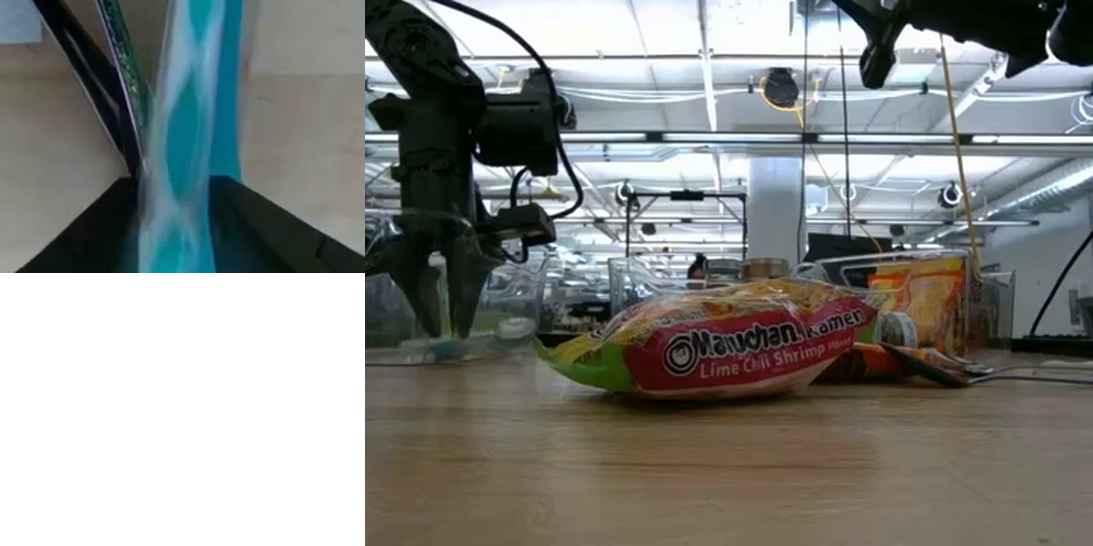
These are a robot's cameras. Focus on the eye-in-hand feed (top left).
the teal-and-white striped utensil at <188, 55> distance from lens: 3.9 inches.
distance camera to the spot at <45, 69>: 4.0 inches.
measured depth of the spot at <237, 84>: 4.7 inches.
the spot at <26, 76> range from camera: 4.0 inches.
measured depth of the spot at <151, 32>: 4.1 inches.
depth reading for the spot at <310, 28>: 4.7 inches.
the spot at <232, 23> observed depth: 4.4 inches.
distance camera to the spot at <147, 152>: 4.3 inches.
